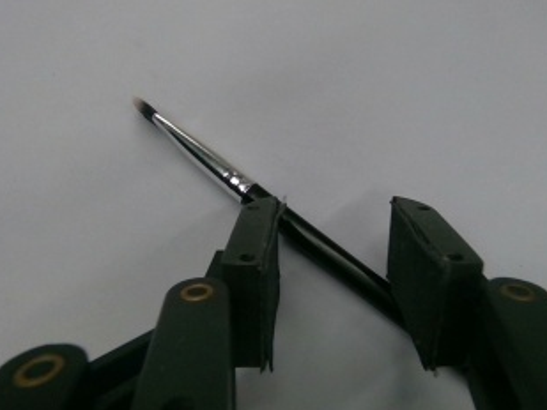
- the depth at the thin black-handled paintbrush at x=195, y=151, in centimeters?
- 13cm.
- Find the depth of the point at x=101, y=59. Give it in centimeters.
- 15cm.
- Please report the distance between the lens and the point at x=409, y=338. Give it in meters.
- 0.10m.
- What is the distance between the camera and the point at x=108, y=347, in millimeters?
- 103mm.
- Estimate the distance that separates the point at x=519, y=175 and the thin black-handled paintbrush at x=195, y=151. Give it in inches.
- 4in.
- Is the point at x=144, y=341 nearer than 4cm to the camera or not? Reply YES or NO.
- NO.
